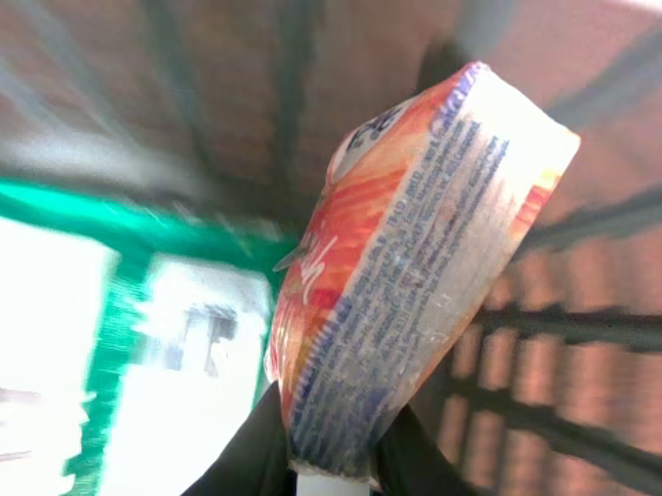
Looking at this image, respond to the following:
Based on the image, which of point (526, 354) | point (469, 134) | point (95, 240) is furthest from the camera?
point (95, 240)

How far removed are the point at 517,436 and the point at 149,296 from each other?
0.15m

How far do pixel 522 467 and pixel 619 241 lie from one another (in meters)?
0.08

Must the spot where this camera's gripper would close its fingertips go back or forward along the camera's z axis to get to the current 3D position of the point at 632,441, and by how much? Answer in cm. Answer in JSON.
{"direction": "forward", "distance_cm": 2.0}

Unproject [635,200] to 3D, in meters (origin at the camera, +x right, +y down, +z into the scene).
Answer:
(0.078, -0.012, 0.115)

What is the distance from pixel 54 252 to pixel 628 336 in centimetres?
20.2

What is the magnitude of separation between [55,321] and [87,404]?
36mm

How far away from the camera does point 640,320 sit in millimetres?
119

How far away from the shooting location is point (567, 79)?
94 mm

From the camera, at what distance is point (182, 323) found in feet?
0.61

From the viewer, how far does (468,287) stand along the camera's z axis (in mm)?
74

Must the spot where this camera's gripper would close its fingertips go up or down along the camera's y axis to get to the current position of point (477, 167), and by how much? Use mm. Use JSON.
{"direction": "up", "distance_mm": 47}

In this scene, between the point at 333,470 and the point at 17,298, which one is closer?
the point at 333,470

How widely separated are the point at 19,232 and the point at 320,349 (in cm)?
16.5

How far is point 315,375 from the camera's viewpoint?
72 mm

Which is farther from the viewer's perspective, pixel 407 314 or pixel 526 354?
pixel 526 354

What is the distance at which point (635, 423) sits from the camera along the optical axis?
0.12 metres

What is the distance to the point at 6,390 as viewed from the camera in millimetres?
172

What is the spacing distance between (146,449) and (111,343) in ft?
0.15

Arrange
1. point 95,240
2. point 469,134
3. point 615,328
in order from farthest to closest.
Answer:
point 95,240, point 615,328, point 469,134

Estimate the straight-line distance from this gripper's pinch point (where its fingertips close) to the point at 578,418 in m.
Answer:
0.09

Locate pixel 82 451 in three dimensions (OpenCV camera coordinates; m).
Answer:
(-0.100, 0.081, 0.176)

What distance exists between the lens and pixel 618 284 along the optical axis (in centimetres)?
12.5

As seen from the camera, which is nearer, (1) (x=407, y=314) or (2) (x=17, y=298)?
(1) (x=407, y=314)

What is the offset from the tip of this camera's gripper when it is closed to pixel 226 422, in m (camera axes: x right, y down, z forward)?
(-0.042, 0.040, 0.093)

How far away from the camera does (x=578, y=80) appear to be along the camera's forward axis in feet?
0.30

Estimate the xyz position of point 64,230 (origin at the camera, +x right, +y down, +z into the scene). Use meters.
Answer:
(-0.110, -0.007, 0.182)
